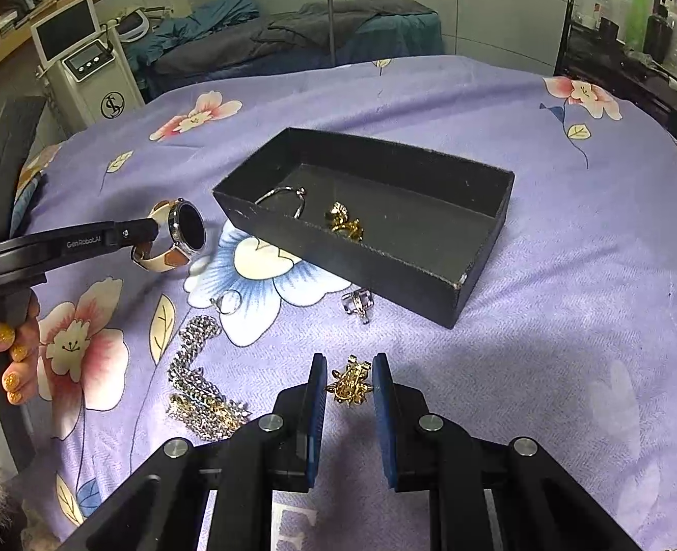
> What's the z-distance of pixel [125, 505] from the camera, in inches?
around 1.7in
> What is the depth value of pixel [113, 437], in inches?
around 6.0in
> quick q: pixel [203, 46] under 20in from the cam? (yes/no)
no
